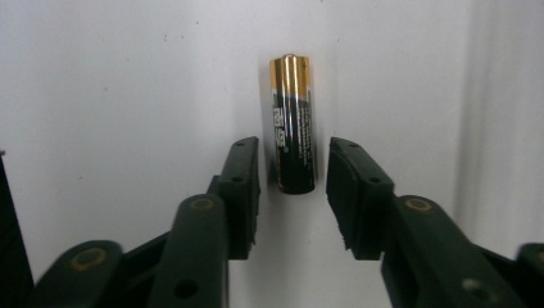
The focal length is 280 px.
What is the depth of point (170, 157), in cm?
11.1
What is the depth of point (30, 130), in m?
0.108
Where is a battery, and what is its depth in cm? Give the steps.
Location: (289, 67)
Endpoints: (288, 54), (297, 192)
Size in the image = sqrt((297 - 288)**2 + (192 - 54)**2) = 138 px
Actual size ~ 4.9 cm
Depth = focal length * actual size / size in the image = 280 * 4.9 / 138 = 9.9 cm
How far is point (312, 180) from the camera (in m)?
0.103
